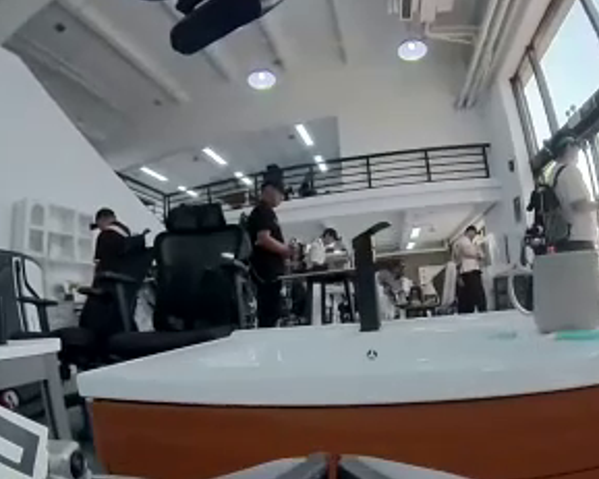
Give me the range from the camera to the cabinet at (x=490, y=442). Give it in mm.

189

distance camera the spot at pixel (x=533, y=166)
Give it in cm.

473.5

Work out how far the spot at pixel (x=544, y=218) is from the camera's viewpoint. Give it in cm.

167.2

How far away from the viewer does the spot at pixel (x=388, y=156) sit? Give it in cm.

683.5

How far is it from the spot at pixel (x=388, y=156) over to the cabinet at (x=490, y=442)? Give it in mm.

7182

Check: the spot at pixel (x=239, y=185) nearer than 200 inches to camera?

No

